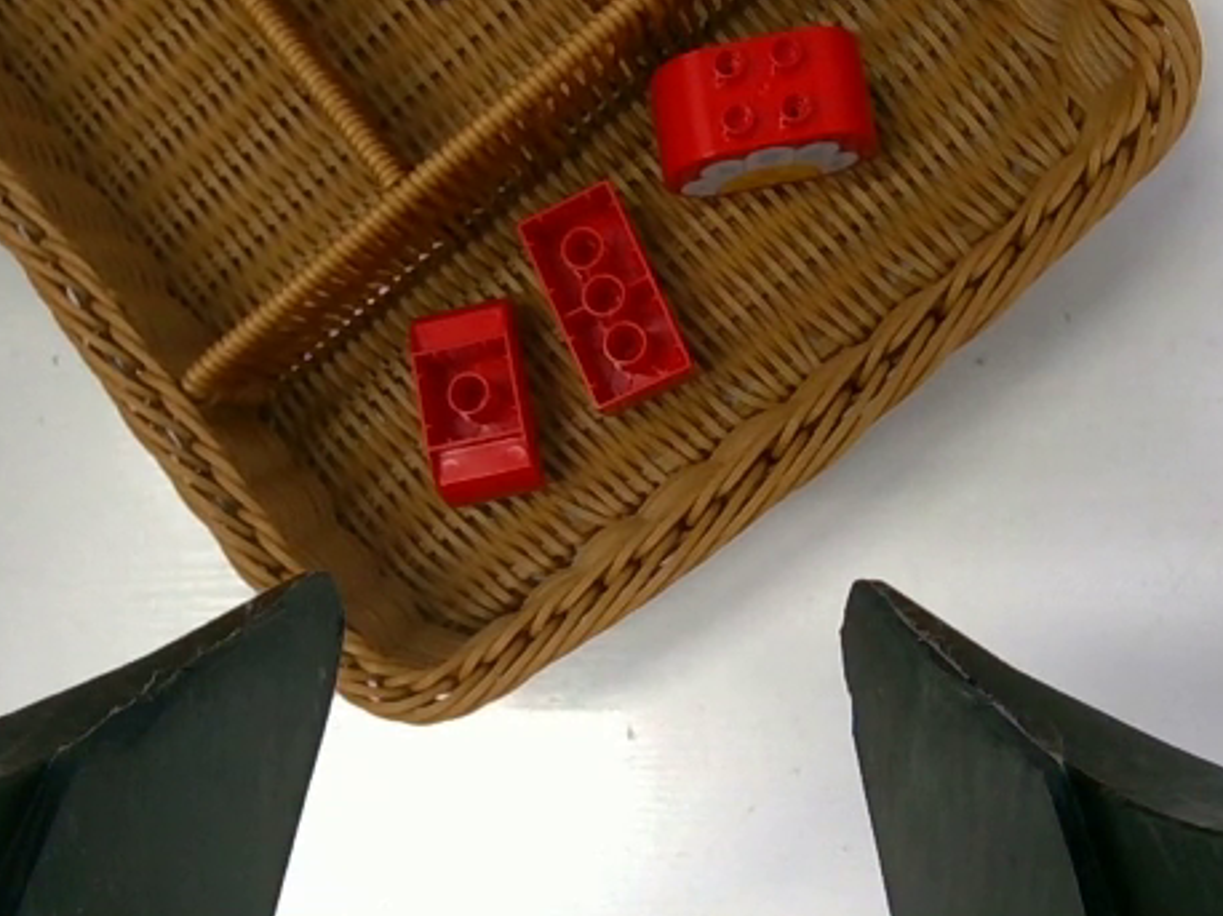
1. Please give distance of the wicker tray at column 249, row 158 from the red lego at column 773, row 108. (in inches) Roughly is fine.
7
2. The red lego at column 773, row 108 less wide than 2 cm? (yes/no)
no
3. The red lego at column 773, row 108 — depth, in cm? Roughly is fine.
29
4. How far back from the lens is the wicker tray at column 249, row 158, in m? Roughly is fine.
0.36
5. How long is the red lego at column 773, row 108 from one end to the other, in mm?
60
